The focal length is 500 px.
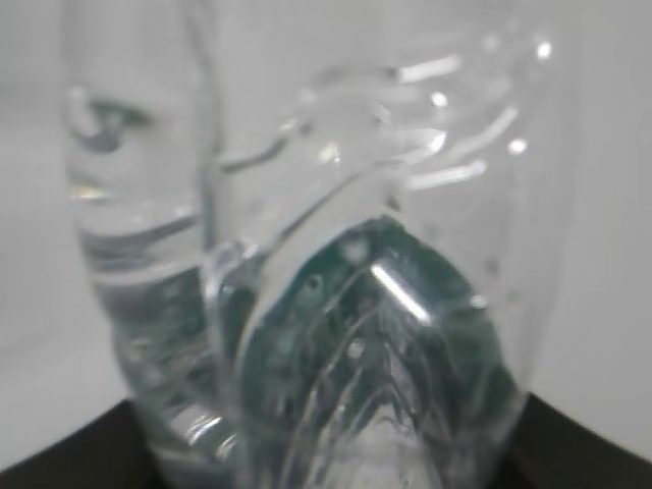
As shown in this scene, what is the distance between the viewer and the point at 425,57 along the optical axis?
35.3 centimetres

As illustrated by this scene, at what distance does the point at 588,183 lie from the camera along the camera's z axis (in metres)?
0.328

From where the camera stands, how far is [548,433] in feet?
0.231

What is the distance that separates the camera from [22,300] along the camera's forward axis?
277 millimetres

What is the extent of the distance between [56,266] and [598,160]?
0.346 meters

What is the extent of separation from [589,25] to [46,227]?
14.50 inches

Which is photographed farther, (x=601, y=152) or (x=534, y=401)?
(x=601, y=152)

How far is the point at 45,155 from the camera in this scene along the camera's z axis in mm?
288

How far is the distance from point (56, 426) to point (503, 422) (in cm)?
31.2

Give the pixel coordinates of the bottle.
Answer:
(335, 254)

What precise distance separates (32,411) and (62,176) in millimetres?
136

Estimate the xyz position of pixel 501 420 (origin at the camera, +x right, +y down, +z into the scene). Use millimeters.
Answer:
(26, 29, 75)

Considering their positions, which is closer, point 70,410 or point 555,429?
point 555,429

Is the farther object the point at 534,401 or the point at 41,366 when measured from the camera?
the point at 41,366

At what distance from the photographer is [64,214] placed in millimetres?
304

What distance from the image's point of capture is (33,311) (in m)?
0.285

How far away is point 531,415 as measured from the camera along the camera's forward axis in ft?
0.249

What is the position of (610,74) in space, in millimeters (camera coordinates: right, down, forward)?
(187, -100, 334)
